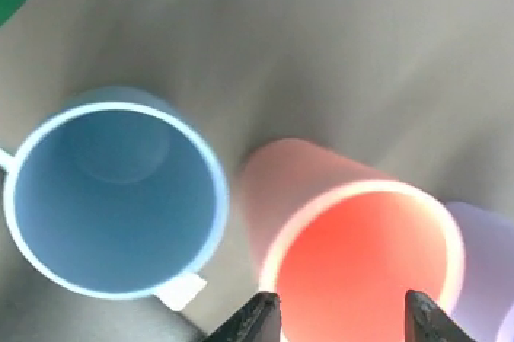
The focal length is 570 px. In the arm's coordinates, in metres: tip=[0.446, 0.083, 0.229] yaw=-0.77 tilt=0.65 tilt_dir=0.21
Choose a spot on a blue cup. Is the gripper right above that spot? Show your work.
Blue cup: pixel (117, 195)
Where the gripper would land: (207, 155)
Offset right in the picture ≈ -0.050 m
Offset up in the picture ≈ -0.015 m
Picture right, in the arm's axes = (cos(yaw), sin(yaw)) = (cos(-0.77), sin(-0.77)) = (0.718, -0.696)
Picture up, in the arm's axes = (-sin(yaw), cos(yaw)) = (0.696, 0.718)
Move = offset right × picture right + offset up × picture up = -0.050 × (0.718, -0.696) + (-0.015) × (0.696, 0.718) = (-0.046, 0.024) m
Target = tip + move = (0.446, 0.083) + (-0.046, 0.024) = (0.400, 0.107) m
Distance to move = √((-0.046)² + 0.024²) = 0.052 m
Lined up (within 0.02 m)? 0.052 ≥ 0.02, so no
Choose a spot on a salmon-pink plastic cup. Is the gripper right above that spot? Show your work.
Salmon-pink plastic cup: pixel (347, 236)
Where the gripper would land: (207, 155)
Offset right in the picture ≈ 0.068 m
Offset up in the picture ≈ -0.044 m
Picture right, in the arm's axes = (cos(yaw), sin(yaw)) = (cos(-0.77), sin(-0.77)) = (0.718, -0.696)
Picture up, in the arm's axes = (-sin(yaw), cos(yaw)) = (0.696, 0.718)
Move = offset right × picture right + offset up × picture up = 0.068 × (0.718, -0.696) + (-0.044) × (0.696, 0.718) = (0.018, -0.079) m
Target = tip + move = (0.446, 0.083) + (0.018, -0.079) = (0.464, 0.004) m
Distance to move = √(0.018² + (-0.079)²) = 0.081 m
Lined up (within 0.02 m)? 0.081 ≥ 0.02, so no
